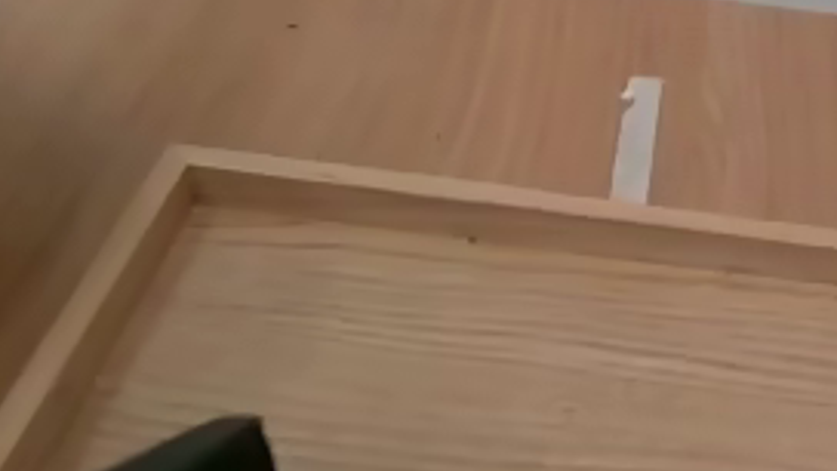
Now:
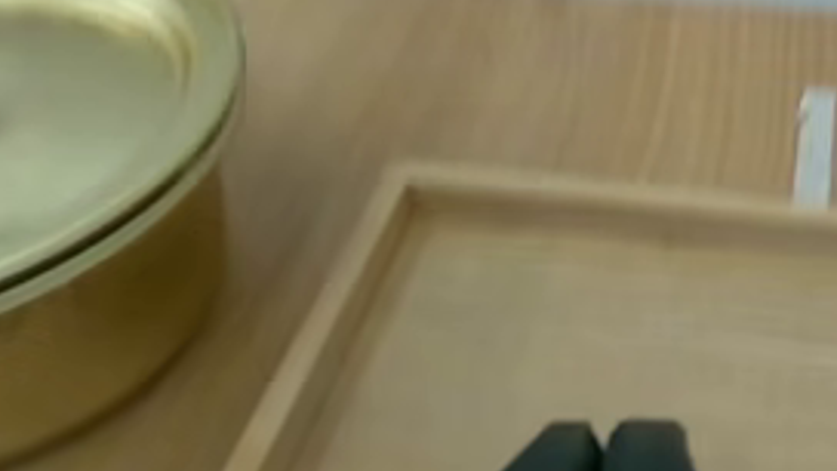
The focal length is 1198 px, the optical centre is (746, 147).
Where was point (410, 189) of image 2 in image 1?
[190, 175]
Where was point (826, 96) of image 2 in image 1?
[651, 86]
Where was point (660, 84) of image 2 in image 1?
[478, 66]
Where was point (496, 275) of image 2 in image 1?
[283, 270]
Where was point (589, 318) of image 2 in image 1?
[382, 318]
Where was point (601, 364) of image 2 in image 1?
[391, 369]
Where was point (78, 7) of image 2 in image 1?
out of view
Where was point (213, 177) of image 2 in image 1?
out of view
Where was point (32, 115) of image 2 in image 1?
out of view
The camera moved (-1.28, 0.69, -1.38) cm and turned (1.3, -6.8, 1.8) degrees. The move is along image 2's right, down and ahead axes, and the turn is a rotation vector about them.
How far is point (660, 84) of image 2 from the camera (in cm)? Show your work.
In image 1: (478, 66)
Lens distortion: small
Without the rotation = (478, 66) rotated by (-1.3, 6.8, -1.8) degrees = (622, 101)
Disparity in x = 622 - 660 = -38 px
Pixels from centre = 622 - 746 = -124 px
Depth = (focal length * move right - pixels from centre * move ahead) / disparity = (1198 * (-1.28) - (-124) * (-1.38)) / (-38) = (-1533.44 - 171.12) / (-38) = -1704.56 / (-38) = 44.9 cm
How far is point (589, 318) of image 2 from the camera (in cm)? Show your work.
In image 1: (382, 318)
Lens distortion: small
Without the rotation = (382, 318) rotated by (-1.3, 6.8, -1.8) degrees = (537, 350)
Disparity in x = 537 - 589 = -52 px
Pixels from centre = 537 - 746 = -209 px
Depth = (focal length * move right - pixels from centre * move ahead) / disparity = (1198 * (-1.28) - (-209) * (-1.38)) / (-52) = (-1533.44 - 288.42) / (-52) = -1821.86 / (-52) = 35.0 cm
